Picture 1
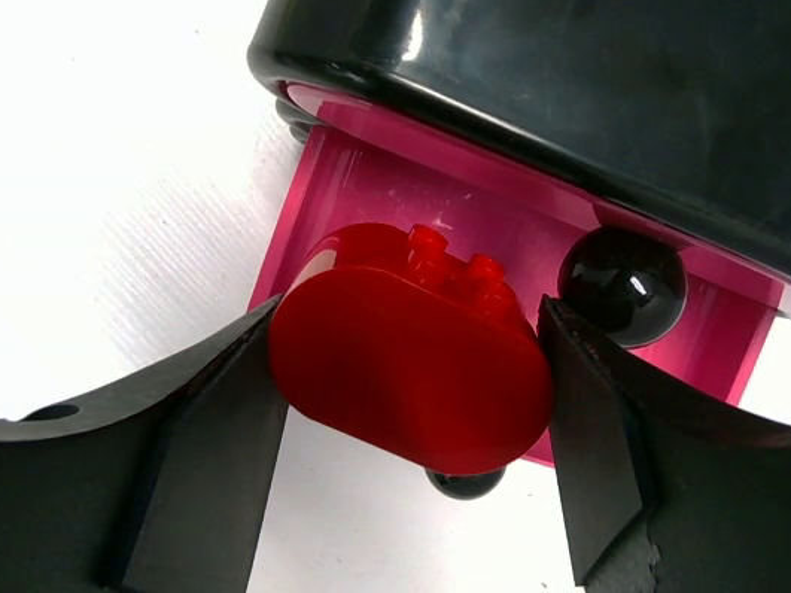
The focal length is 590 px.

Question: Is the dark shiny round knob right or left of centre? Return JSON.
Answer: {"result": "right"}

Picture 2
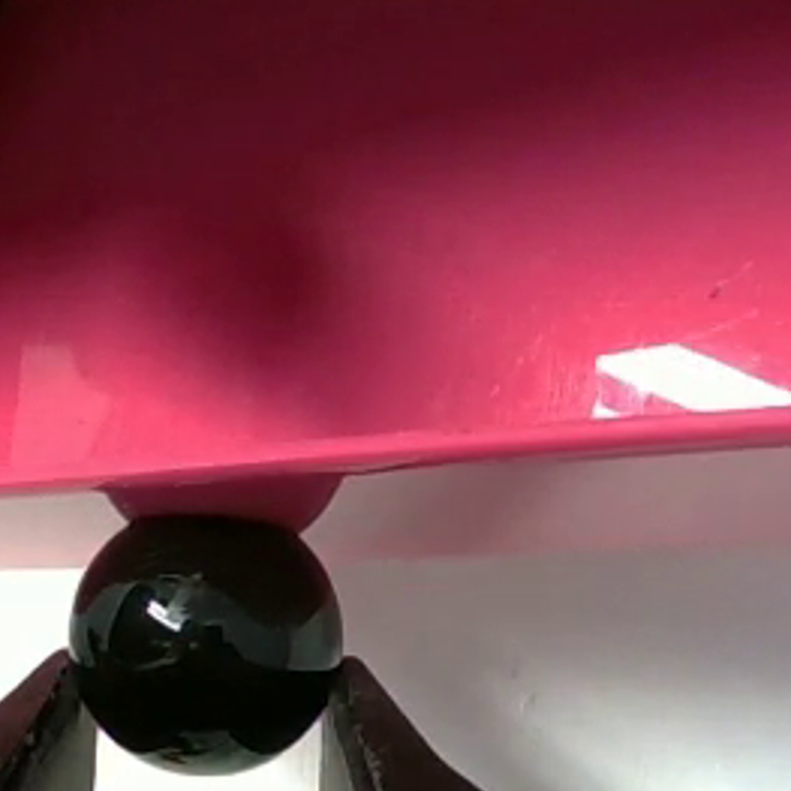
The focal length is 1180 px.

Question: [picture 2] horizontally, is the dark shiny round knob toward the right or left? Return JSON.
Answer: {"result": "left"}

